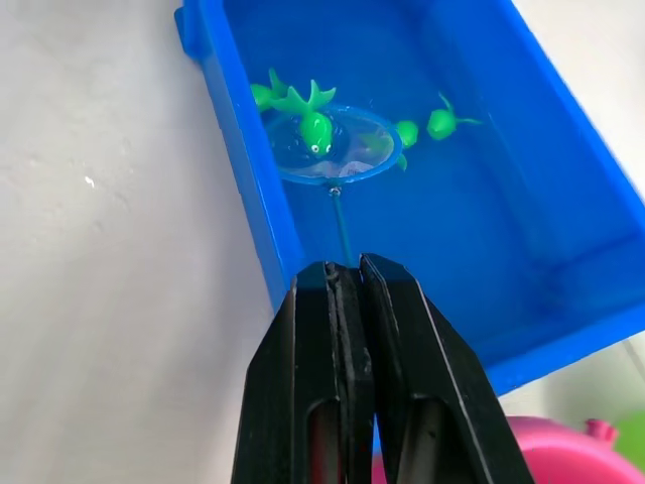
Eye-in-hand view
Prompt: What's the camera depth reading for the surface at column 352, row 421 in m?
Response: About 0.061 metres.

Prompt: what is distance of the surface at column 556, row 114 to the camera
Report lengths in m.
Response: About 0.214 metres.

Prompt: Depth estimate for the surface at column 100, row 124, please. Report lengths in m.
Response: About 0.227 metres.

